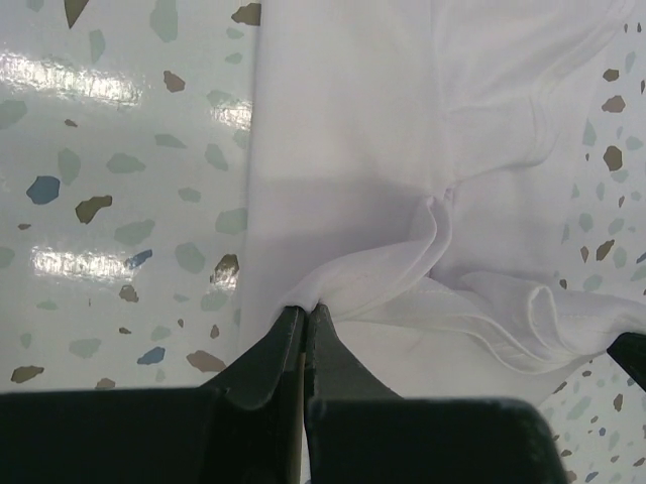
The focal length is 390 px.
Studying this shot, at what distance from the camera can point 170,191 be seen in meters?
0.205

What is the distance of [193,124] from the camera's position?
201 mm

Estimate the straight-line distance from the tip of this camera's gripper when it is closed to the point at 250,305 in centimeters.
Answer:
9.0

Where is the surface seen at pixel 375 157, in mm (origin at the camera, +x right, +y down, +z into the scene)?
(27, -50, 225)

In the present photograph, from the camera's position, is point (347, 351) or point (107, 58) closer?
point (347, 351)

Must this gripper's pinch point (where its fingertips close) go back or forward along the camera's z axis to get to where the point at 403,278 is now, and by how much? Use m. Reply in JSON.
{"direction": "forward", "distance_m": 0.020}

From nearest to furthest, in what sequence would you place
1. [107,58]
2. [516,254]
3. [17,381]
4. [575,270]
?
[107,58], [17,381], [516,254], [575,270]

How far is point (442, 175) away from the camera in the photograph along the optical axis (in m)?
0.235

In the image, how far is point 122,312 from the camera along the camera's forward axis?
213 millimetres

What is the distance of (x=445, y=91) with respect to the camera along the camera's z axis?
0.224m

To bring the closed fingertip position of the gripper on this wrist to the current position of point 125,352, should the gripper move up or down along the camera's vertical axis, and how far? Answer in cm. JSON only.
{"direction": "down", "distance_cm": 3.6}

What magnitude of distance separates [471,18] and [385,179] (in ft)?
0.341

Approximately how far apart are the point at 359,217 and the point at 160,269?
115 millimetres

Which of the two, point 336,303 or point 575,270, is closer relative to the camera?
point 336,303

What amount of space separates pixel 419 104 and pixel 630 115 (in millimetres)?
177

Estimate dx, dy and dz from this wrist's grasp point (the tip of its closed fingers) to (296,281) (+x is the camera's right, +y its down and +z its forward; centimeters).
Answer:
(-1.1, -0.3, 8.3)

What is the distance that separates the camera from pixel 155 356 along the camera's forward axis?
22.4 cm

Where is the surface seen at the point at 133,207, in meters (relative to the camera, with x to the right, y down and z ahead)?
(-0.101, -0.020, 0.202)

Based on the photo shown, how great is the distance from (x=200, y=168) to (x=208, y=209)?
22 mm

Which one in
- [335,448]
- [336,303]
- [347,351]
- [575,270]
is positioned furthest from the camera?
[575,270]

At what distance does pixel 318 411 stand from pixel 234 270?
0.199 m

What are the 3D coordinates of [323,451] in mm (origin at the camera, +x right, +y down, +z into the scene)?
(0, 16, 31)

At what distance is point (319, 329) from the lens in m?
0.111

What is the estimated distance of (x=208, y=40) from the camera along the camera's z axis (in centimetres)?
19.4

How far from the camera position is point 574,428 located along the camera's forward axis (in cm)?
34.7

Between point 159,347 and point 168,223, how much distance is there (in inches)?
2.85

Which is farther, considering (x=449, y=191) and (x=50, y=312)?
(x=449, y=191)
